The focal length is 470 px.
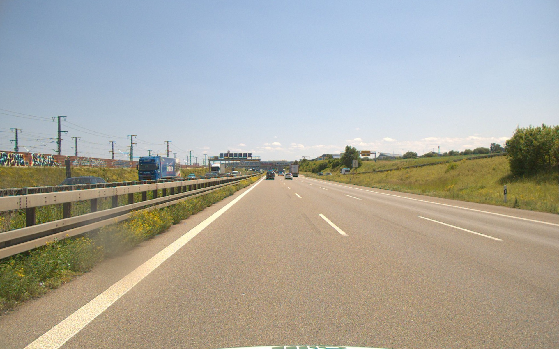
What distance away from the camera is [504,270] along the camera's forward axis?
761cm

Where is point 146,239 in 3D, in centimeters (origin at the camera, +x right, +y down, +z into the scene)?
(-308, 145, 1056)

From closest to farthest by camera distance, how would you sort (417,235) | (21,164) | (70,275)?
(70,275) < (417,235) < (21,164)

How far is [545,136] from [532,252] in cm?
3167

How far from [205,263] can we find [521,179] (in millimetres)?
37881

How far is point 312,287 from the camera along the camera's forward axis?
6302 millimetres

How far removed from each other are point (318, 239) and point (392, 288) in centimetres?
466

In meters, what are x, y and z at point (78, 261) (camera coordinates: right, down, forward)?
(-3.10, 1.29, 7.07)

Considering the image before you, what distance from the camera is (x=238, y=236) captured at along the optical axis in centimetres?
1133

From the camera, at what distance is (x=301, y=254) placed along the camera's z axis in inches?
352

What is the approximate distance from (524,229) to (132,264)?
11186 millimetres

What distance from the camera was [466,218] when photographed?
1697 centimetres

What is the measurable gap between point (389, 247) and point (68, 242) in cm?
613

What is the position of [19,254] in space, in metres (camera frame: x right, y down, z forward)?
(-3.75, 1.12, 6.65)

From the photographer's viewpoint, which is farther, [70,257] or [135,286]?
[70,257]

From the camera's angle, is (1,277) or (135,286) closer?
(1,277)

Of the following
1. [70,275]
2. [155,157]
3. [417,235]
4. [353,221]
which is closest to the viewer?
[70,275]

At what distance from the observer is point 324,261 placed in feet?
26.9

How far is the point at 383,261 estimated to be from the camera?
8.40 metres

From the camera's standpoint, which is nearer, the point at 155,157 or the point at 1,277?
the point at 1,277

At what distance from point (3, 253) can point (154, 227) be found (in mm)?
5036

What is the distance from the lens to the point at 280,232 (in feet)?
39.8

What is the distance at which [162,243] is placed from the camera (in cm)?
1017
